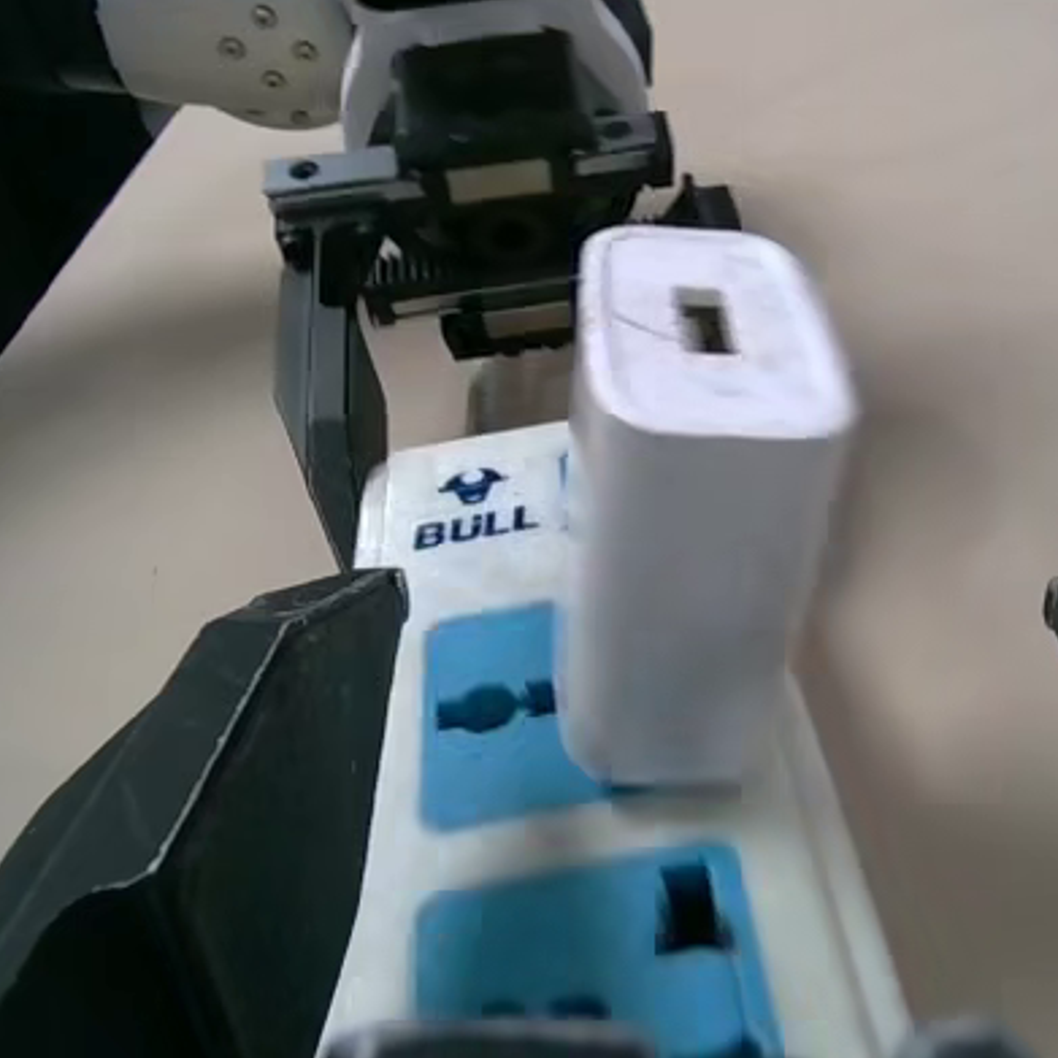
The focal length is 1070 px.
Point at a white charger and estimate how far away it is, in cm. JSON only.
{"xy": [707, 504], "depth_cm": 8.8}
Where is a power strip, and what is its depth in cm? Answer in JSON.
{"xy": [604, 867], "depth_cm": 11.3}
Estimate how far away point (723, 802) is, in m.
0.118
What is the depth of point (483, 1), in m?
0.185
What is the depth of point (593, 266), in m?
0.117
